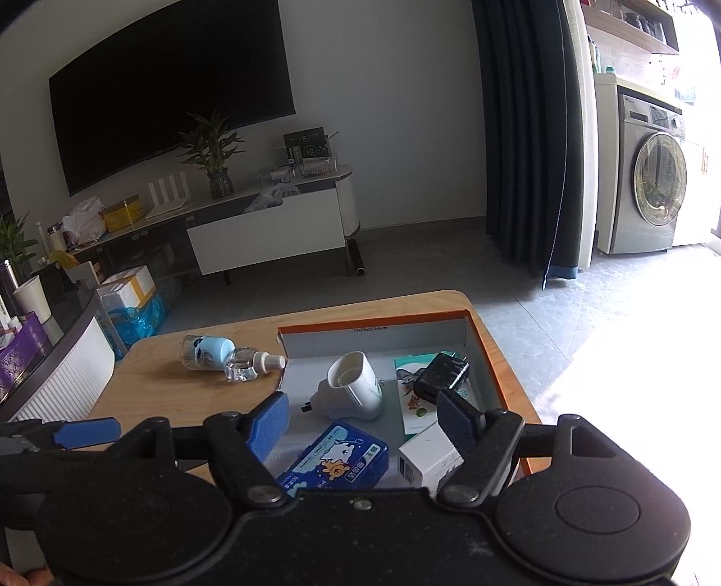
In camera coordinates, point <168, 180> has a depth of 53.1 inches.
Straight-line distance, point <269, 82> to point <318, 227>: 29.0 inches.
The distance between the lens and point <318, 227> is 46.5 inches.
The z-distance from the camera to point <269, 82> is 45.7 inches.
